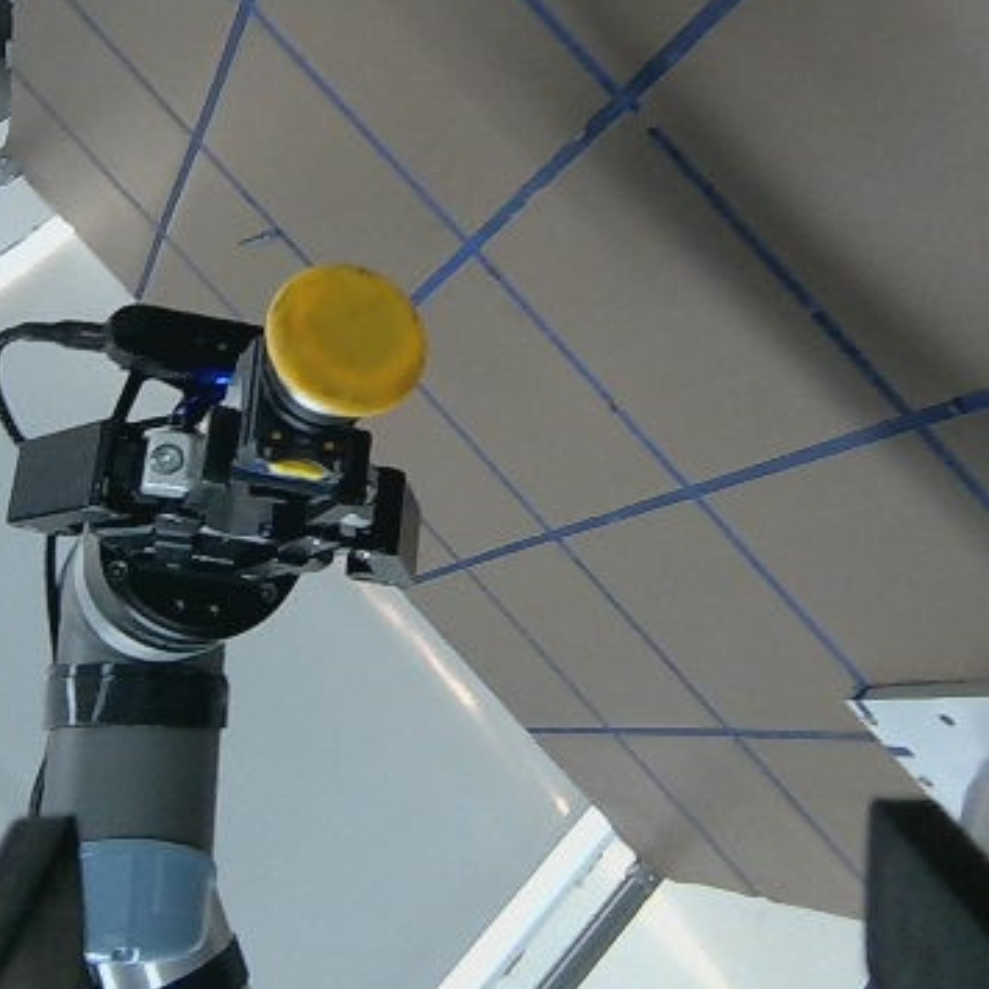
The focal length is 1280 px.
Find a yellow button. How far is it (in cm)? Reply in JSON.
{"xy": [345, 331], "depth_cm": 31.7}
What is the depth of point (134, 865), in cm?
51.7
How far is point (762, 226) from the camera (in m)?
0.694
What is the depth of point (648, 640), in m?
1.157
